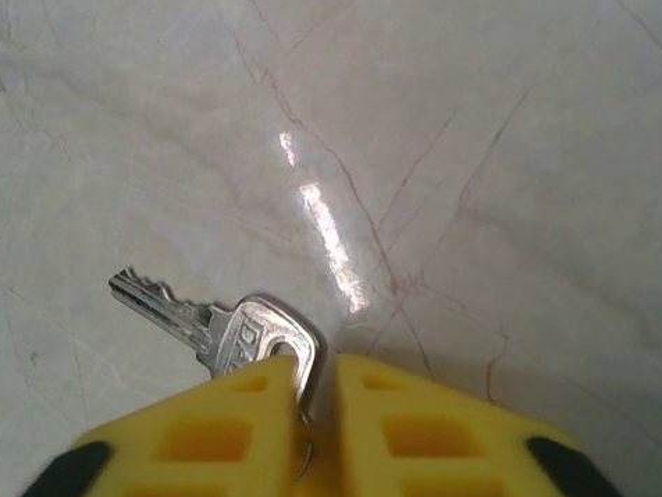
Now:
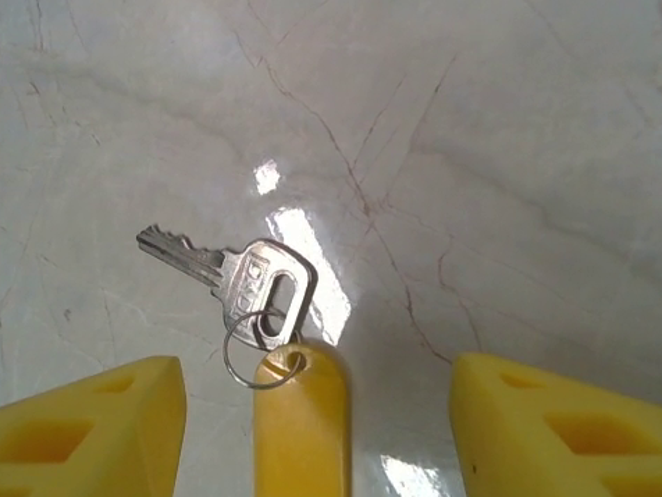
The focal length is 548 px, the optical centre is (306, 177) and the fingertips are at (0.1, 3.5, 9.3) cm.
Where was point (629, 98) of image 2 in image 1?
out of view
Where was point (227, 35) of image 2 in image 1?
[224, 38]
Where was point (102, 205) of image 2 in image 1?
[72, 235]
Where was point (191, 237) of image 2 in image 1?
[172, 286]
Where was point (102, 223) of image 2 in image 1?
[72, 257]
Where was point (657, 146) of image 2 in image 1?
out of view
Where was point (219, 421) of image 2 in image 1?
out of view
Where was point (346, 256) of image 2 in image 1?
[365, 341]
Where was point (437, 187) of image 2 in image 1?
[491, 269]
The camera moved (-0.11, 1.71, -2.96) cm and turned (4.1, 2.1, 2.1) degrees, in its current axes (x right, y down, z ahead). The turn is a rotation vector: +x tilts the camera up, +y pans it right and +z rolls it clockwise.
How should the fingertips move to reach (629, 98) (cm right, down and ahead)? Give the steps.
Match in image 1: out of view, so can't triangulate
Estimated depth ≈ 9.9 cm
Right of the camera = (x - centre x) · depth / focal length = (629 - 306) · 9.9 / 548 = 5.8 cm
Down from the camera = (y - centre y) · depth / focal length = (98 - 177) · 9.9 / 548 = -1.4 cm
Offset = (right, down, depth) - fingertips = (5.8, -1.4, 9.9) - (0.1, 3.5, 9.3) = (5.7, -4.9, 0.6) cm
Between the fingers? no
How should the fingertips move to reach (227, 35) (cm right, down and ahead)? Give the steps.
Match in image 1: (224, 38)
Lens distortion: small
Corrected for the turn = (224, 38) rotated by (-4.1, -2.1, -2.1) degrees = (200, 82)
Shift in y = 82 - 35 = 47 px
Pixels from centre = 82 - 177 = -95 px
Depth = (focal length · move down - pixels from centre · move ahead) / shift = (548 · 1.71 - (-95) · (-2.96)) / 47 = (937.08 - 281.2) / 47 = 655.88 / 47 = 14.0 cm
Right of the camera = (x - centre x) · depth / focal length = (227 - 306) · 14.0 / 548 = -2.0 cm
Down from the camera = (y - centre y) · depth / focal length = (35 - 177) · 14.0 / 548 = -3.6 cm
Offset = (right, down, depth) - fingertips = (-2.0, -3.6, 14.0) - (0.1, 3.5, 9.3) = (-2.1, -7.1, 4.7) cm
Between the fingers? no
